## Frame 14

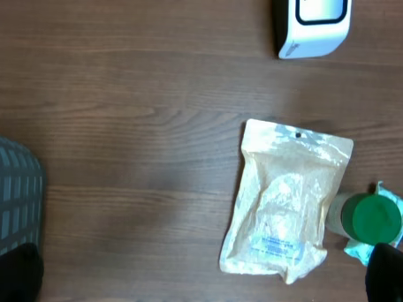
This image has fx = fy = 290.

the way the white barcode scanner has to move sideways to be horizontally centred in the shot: left.
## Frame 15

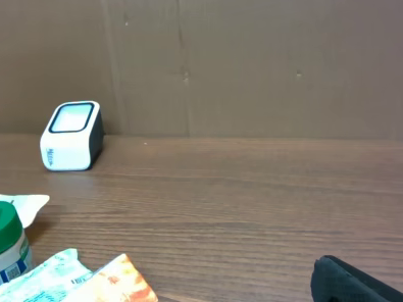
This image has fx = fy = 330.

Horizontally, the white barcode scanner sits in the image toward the left.
